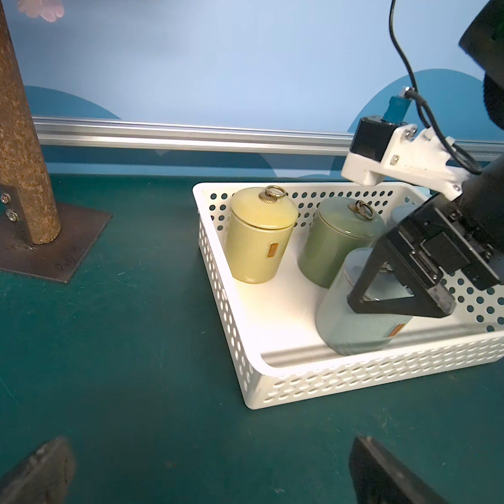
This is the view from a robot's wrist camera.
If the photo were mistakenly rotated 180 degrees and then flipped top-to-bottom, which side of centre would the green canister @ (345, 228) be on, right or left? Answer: Left
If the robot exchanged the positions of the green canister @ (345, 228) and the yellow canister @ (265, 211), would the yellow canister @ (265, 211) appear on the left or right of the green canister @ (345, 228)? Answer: Right
